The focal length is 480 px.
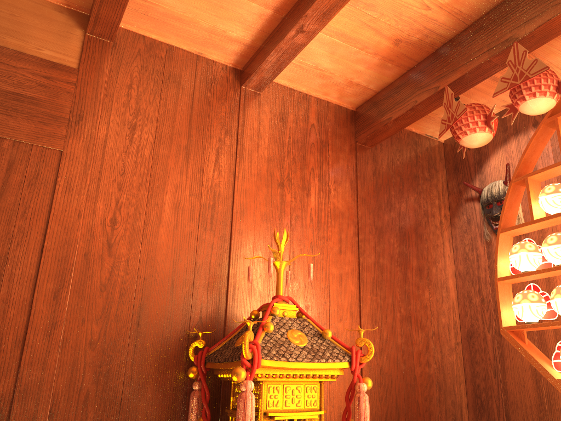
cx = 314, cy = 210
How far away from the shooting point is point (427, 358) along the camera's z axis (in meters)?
2.92

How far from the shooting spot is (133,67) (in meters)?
2.41

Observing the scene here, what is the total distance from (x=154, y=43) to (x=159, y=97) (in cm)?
31

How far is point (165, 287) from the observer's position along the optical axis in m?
2.19

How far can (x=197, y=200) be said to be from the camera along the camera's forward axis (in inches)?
94.2

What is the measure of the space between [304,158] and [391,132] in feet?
1.87

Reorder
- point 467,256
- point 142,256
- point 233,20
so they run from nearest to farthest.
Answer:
point 142,256 < point 233,20 < point 467,256

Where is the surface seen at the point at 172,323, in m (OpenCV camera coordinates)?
(-0.63, 0.51, 2.16)

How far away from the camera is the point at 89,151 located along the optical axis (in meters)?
2.17

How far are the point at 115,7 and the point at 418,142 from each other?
6.92 ft

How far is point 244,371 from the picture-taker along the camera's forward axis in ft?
5.57

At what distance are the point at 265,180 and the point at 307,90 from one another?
70cm

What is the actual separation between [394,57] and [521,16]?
2.30 ft

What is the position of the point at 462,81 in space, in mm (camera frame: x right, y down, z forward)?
(748, -651, 2443)

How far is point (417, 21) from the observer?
2399 millimetres

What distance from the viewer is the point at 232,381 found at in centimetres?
206

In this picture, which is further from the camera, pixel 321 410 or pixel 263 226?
pixel 263 226

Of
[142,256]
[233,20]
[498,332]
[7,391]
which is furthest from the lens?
[498,332]

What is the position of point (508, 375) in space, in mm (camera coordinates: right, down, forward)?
(1119, 948, 2788)

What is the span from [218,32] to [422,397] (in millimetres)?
2314

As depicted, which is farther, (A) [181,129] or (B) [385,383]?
(B) [385,383]

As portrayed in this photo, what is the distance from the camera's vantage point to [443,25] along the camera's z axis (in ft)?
7.95

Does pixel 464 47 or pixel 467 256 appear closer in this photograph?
pixel 464 47
